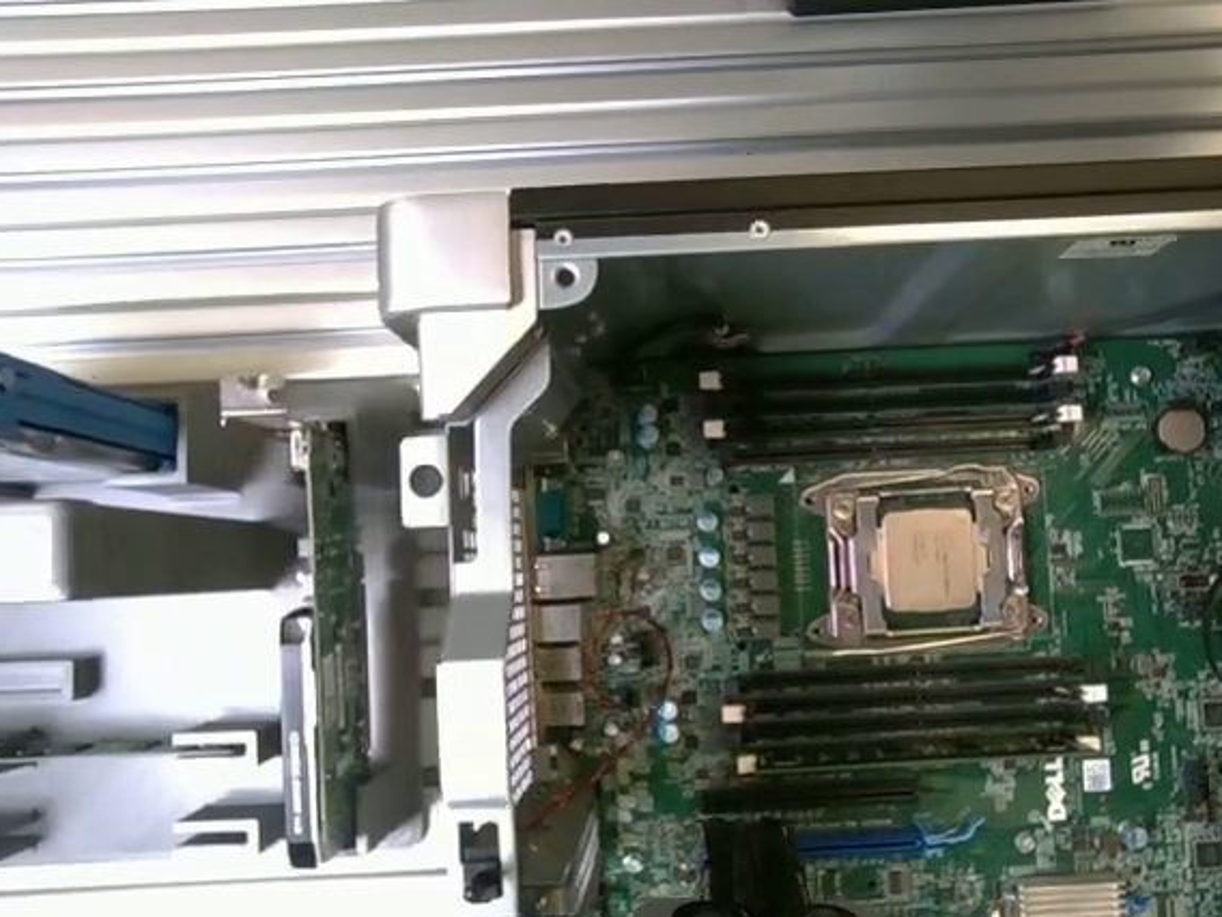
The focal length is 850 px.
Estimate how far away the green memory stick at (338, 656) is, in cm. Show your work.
True span ≈ 16.3 cm
Opposite edges: (333, 422), (343, 848)
Span in pixels = √((343 − 333)² + (848 − 422)²) = 426 px
Depth = focal length × true span ÷ span in pixels = 850 × 16.3 ÷ 426 = 32.5 cm
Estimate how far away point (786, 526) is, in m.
0.359
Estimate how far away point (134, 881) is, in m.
0.375
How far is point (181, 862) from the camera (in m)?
0.374
